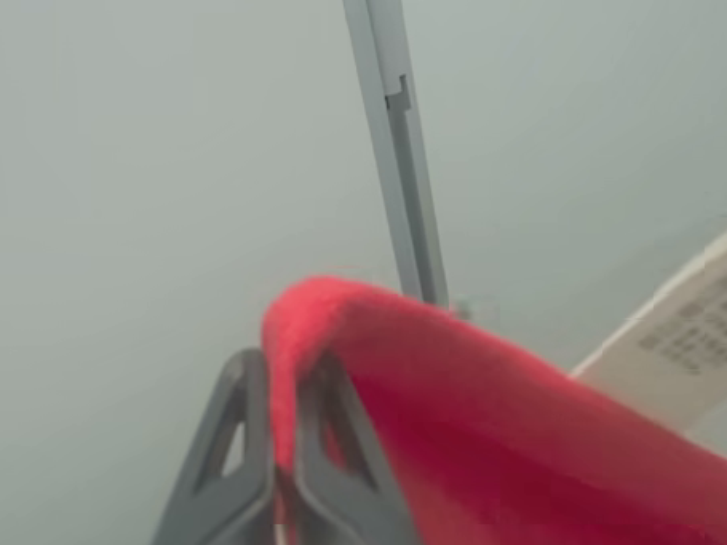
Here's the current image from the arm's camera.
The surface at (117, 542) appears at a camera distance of 67 centimetres.
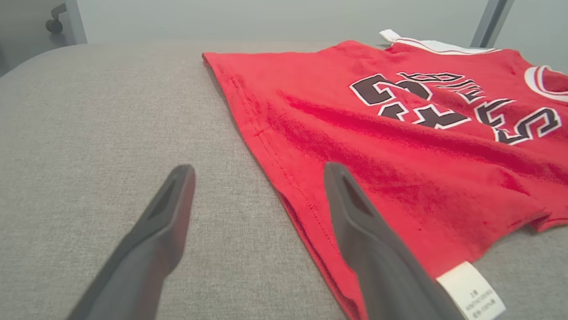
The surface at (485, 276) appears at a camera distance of 20 centimetres.
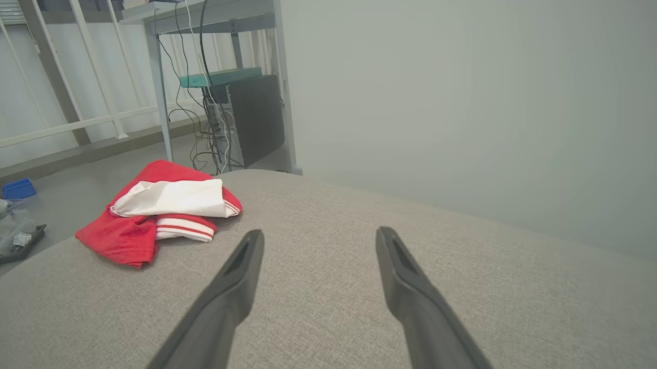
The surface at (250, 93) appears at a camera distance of 153 centimetres.
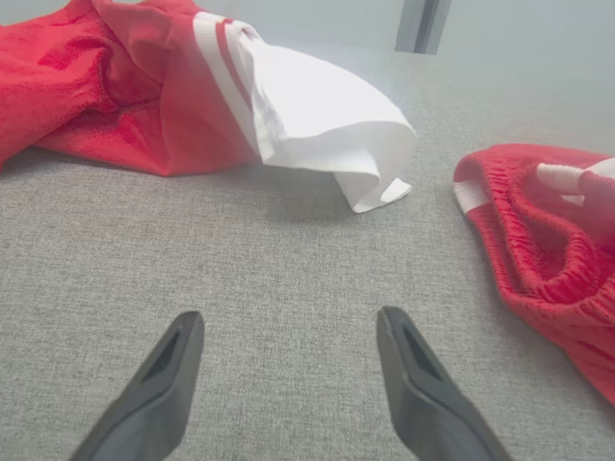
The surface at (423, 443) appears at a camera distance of 8 centimetres.
